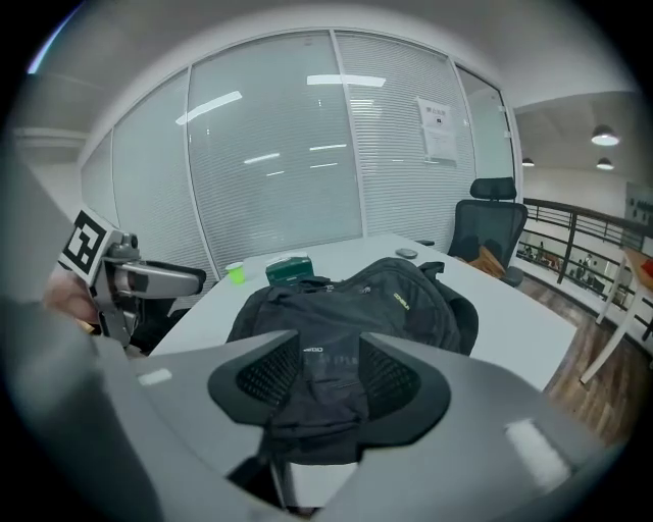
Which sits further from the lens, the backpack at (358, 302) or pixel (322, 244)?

pixel (322, 244)

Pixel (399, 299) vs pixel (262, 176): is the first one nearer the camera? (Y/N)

Y

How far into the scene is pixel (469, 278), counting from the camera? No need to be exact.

371 millimeters

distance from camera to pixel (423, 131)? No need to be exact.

790 millimeters

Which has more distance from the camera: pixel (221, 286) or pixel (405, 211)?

pixel (405, 211)

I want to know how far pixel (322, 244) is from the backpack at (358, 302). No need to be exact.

694 millimeters

